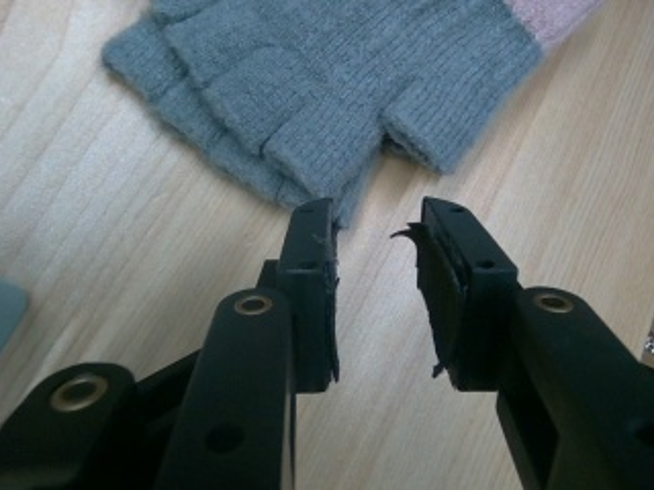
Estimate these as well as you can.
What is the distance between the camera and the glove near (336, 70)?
roughly 15.1 cm
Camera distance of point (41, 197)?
roughly 13.3 cm
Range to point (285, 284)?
roughly 8.1 cm
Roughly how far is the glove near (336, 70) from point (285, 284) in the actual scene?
roughly 9.8 cm
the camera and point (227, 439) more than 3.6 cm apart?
yes
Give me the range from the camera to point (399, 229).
roughly 15.6 cm
